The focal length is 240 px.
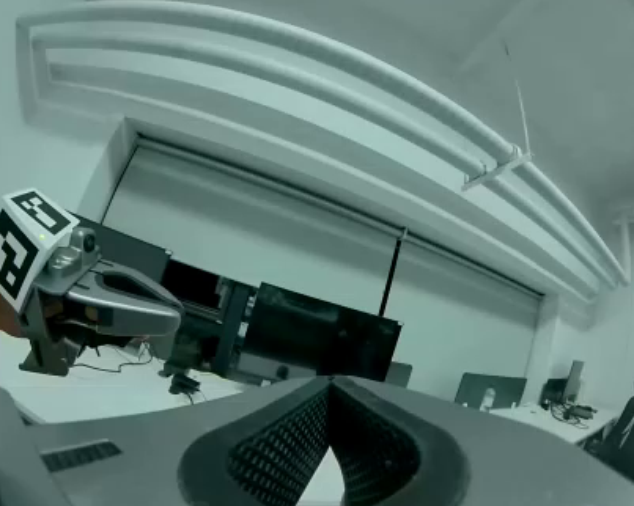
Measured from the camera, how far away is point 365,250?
148.3cm

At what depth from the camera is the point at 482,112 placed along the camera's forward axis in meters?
1.765

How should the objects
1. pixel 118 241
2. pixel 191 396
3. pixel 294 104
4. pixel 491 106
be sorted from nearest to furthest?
pixel 191 396, pixel 118 241, pixel 294 104, pixel 491 106

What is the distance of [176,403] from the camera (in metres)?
0.626

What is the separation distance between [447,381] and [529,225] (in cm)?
133.3

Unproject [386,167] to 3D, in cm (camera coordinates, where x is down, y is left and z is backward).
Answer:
(-48.8, -38.7, -127.7)

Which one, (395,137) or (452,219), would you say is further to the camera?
(452,219)

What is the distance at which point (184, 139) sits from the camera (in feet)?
3.904

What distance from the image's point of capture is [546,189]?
913 millimetres

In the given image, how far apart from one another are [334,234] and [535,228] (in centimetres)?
158.4

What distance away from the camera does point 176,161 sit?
1.317 metres

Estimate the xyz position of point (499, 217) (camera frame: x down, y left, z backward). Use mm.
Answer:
(-250, -1217, -1344)

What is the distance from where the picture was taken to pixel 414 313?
4.887 feet

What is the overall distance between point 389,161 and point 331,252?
62.2 centimetres

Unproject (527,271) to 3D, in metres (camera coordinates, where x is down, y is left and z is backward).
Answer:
(0.134, -1.737, -1.557)

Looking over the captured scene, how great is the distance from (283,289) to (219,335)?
634mm

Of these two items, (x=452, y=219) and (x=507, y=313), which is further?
(x=507, y=313)

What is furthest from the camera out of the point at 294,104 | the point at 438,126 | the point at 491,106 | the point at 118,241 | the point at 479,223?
the point at 491,106

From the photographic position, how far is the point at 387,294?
1.469 m

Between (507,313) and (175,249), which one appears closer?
(175,249)

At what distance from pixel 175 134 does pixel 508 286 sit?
8.892ft

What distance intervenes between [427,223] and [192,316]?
147.1 cm

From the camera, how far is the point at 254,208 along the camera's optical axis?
137.7 centimetres
